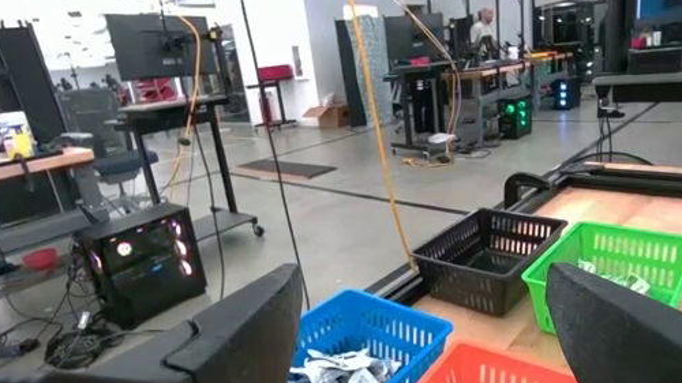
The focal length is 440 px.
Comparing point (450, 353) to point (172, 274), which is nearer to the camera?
point (450, 353)

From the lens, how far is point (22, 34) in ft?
9.417

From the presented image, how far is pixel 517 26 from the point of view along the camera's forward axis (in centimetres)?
439.1

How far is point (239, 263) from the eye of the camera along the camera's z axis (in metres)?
2.393

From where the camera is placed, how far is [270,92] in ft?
18.198

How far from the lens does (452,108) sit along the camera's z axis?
3.878m

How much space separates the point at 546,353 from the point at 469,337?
64mm

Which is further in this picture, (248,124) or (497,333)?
(248,124)

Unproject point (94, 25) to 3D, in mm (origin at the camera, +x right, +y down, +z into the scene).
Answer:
(-2327, -1581, 4428)

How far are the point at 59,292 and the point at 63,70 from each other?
2830 mm

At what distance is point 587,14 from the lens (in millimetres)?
4308

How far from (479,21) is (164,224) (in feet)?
11.148

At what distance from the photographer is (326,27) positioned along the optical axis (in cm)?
529.4

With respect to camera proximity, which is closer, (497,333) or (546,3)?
(497,333)

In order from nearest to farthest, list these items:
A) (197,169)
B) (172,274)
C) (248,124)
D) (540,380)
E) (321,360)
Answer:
(540,380), (321,360), (172,274), (197,169), (248,124)

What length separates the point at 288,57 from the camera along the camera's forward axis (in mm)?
5337

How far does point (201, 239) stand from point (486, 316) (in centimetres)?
228.8

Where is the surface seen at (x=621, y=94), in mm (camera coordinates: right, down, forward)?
(600, -208, 893)

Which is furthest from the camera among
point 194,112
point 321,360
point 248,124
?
point 248,124

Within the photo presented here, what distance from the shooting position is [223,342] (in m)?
0.068

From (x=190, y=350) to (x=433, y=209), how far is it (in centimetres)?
267.9

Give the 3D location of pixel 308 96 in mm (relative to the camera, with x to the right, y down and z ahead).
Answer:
(-368, -1130, 5321)

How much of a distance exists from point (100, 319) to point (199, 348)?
7.399ft
